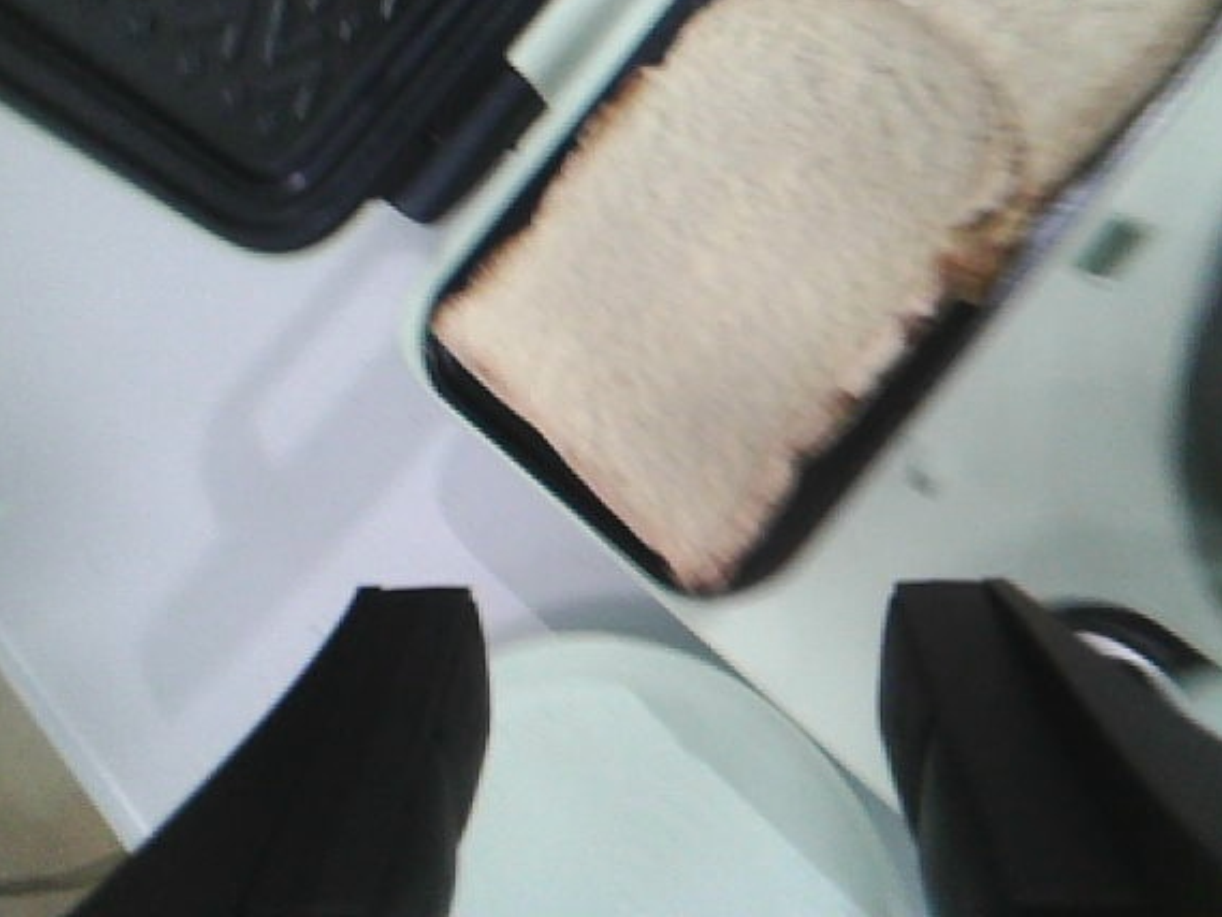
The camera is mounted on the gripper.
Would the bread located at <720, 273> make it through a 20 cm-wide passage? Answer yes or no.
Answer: Yes.
